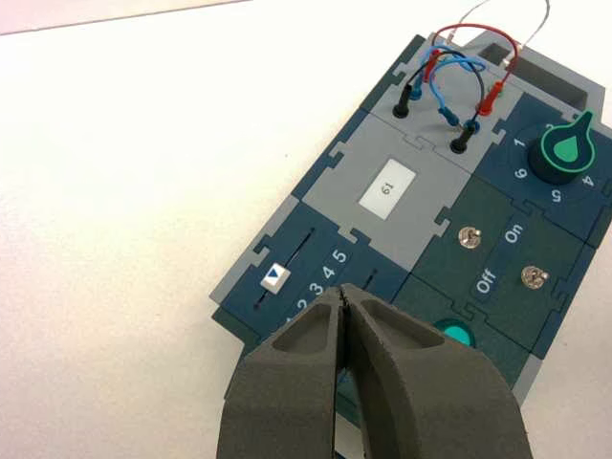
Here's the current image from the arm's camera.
Give me the direct distance from the white slider at (276, 279) to the surface at (85, 407). Reply in plain English.
The direct distance between the white slider at (276, 279) and the surface at (85, 407) works out to 21.1 cm.
what is distance of the surface at (461, 130) to the camera
Reply in plain English.
The surface at (461, 130) lies at roughly 34.9 cm from the camera.
how much further is the surface at (181, 284) than the white slider at (276, 279) from the cam
Reply in plain English.
Depth-wise, the surface at (181, 284) exceeds the white slider at (276, 279) by 8.2 cm.
What's the distance from my viewpoint to the surface at (608, 163)? Reply in plain English.
The distance between the lens and the surface at (608, 163) is 33.8 cm.
